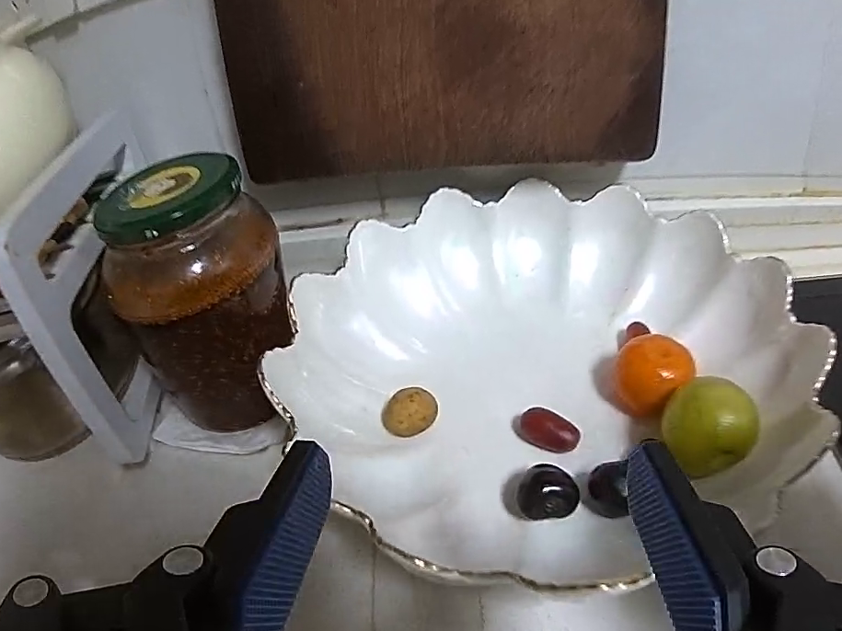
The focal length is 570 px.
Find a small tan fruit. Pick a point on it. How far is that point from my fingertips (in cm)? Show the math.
Where the fingertips would meet: at (477, 451), depth ≈ 13.1 cm
Small tan fruit: at (409, 411), depth ≈ 28.4 cm
Forward = object depth - fingertip depth = 28.4 - 13.1 = 15.3 cm
Right of the fingertips ≈ -3.5 cm
Down from the fingertips ≈ 2.0 cm
Straight-line distance = √(forward² + right² + down²) = √(15.3² + (-3.5)² + 2.0²) = 15.8 cm
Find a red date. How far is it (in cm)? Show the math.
Location: (548, 427)
Edge pixels: (517, 415), (577, 445)
Apparent size = √((577 - 517)² + (445 - 415)²) = 67 px
Actual size ≈ 3.4 cm
Depth = focal length × actual size / apparent size = 570 × 3.4 / 67 = 28.9 cm
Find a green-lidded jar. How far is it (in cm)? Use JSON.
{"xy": [200, 287], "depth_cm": 24.7}
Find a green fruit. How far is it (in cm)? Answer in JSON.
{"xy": [710, 425], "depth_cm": 23.5}
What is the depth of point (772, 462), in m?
0.22
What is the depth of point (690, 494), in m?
0.09
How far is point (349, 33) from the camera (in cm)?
29.3
